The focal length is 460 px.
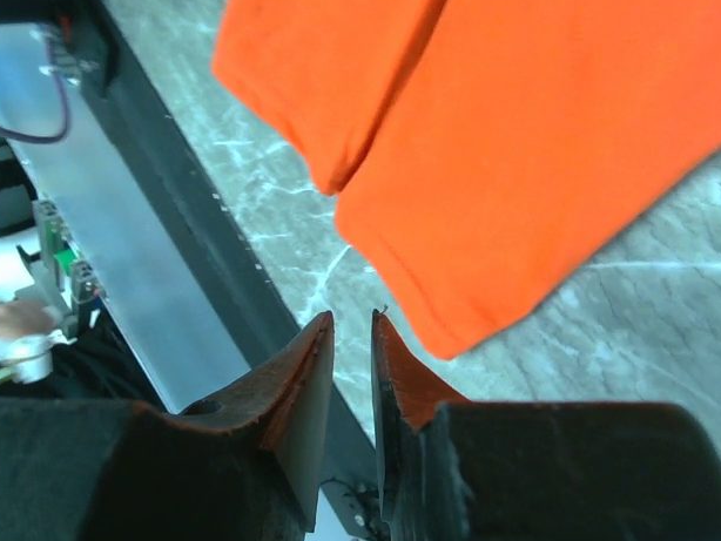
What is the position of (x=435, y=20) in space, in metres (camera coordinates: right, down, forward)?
(0.028, -0.094, 0.172)

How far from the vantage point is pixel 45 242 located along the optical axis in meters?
0.839

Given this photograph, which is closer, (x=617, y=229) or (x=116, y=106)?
(x=617, y=229)

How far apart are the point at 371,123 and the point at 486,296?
9.4cm

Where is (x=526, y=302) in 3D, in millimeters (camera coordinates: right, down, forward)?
(70, 13, 192)

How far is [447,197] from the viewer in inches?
7.95

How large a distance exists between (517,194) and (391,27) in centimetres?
8.4

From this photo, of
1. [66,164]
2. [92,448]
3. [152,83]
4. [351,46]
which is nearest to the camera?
[92,448]

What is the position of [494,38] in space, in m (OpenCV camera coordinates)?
(0.047, -0.081, 0.158)

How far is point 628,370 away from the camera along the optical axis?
0.579ft

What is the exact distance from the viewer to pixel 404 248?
23.5cm

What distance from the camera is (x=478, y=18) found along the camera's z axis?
0.158 meters

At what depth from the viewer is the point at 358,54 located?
20.5cm

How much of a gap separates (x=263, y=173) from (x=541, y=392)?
0.208 m

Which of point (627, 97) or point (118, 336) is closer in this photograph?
point (627, 97)

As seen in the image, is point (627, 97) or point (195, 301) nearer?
point (627, 97)

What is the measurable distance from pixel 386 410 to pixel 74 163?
25.49 inches

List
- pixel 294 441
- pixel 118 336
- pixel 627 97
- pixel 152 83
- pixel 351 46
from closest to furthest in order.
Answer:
pixel 294 441 → pixel 627 97 → pixel 351 46 → pixel 152 83 → pixel 118 336

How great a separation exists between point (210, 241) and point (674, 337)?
1.095 feet

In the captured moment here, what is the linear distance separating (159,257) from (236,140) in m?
0.243

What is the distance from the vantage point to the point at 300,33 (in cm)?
22.6

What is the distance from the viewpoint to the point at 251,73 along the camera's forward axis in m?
0.251

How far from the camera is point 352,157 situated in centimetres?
22.5
